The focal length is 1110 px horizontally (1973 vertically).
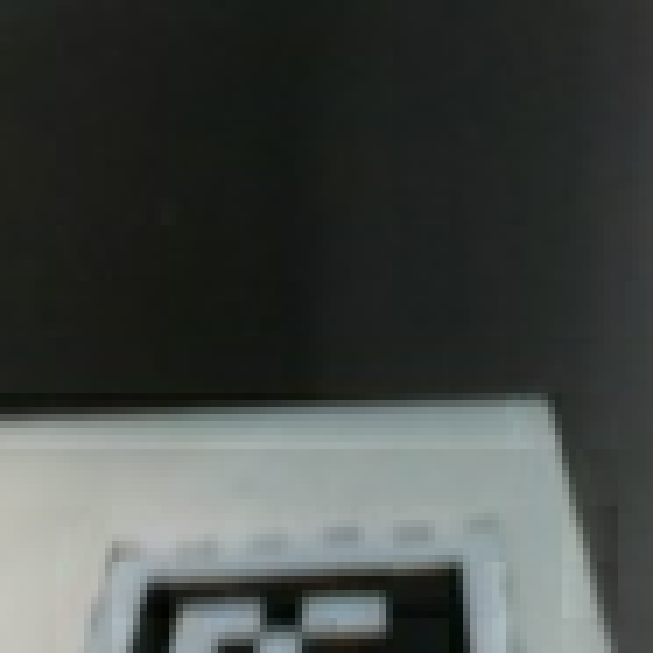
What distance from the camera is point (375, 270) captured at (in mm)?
122

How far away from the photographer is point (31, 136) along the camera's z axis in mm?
118

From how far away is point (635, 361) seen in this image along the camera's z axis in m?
0.124

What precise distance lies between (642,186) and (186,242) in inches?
1.98

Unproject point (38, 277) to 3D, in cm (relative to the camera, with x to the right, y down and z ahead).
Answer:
(-3.0, -0.3, 12.0)

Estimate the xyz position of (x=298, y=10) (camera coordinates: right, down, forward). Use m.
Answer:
(-0.003, -0.019, 0.117)

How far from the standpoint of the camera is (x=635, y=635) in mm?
129

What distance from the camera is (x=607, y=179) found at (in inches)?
4.76

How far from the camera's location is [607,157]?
12.1cm

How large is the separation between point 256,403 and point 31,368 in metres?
0.024

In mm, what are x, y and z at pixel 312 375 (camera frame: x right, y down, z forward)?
(-2, 3, 123)

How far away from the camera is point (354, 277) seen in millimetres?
122

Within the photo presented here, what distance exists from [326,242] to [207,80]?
0.052 feet

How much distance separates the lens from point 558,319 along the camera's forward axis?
0.403 feet

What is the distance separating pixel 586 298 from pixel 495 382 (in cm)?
1.2

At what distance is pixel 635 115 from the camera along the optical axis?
120 mm

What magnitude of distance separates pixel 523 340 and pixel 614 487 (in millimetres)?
15

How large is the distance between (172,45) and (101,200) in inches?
0.47
